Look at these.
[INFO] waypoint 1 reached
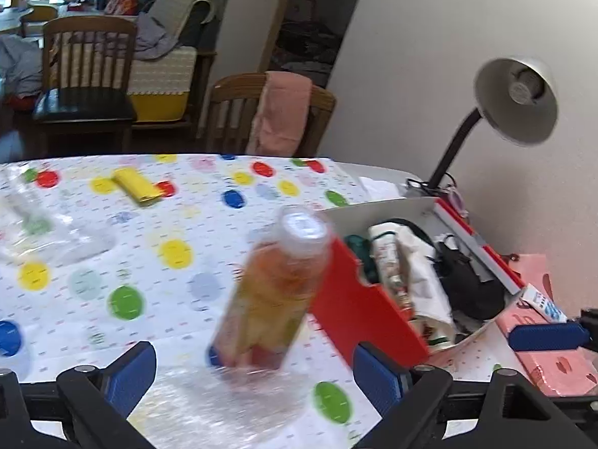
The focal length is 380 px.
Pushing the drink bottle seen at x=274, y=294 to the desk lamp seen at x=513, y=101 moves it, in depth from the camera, farther
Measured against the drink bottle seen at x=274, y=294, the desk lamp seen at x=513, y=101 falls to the right in the image.
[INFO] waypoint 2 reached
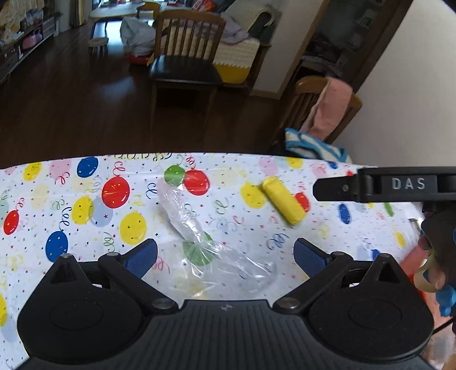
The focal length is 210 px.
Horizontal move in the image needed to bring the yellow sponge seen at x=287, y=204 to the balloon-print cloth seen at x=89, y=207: left.
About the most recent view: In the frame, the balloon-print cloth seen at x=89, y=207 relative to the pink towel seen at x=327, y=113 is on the left.
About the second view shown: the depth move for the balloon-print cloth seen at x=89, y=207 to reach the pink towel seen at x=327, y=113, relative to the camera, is farther
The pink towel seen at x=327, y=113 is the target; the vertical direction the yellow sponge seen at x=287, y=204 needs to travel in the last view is up.
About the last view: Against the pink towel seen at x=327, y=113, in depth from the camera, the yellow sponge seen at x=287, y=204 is closer.
